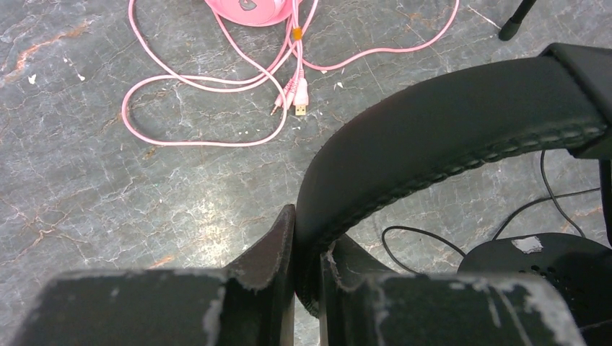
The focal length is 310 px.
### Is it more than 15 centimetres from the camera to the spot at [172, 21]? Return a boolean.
True

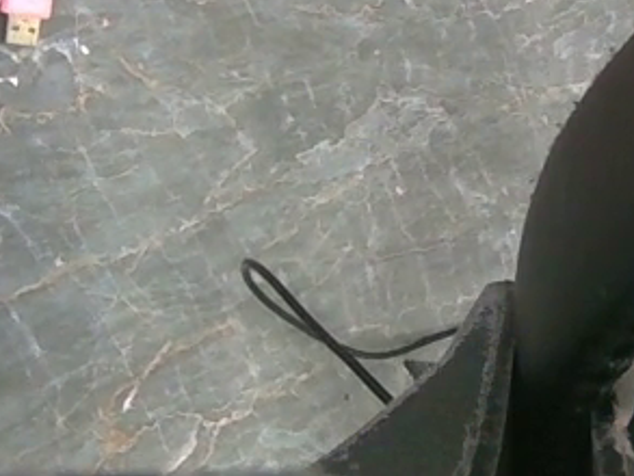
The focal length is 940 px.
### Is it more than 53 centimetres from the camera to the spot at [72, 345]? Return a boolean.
False

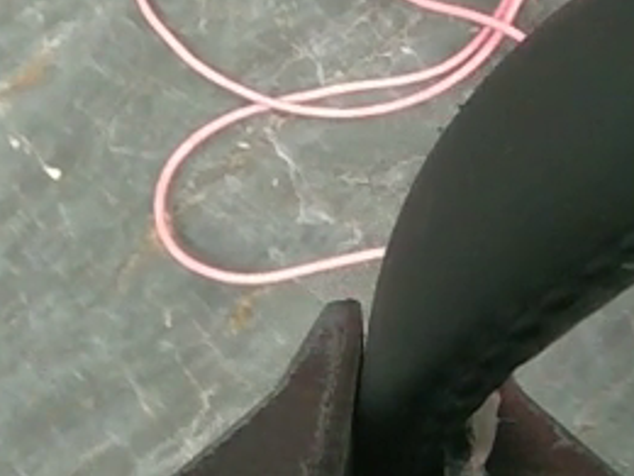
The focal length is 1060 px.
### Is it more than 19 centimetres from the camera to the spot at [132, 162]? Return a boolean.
True

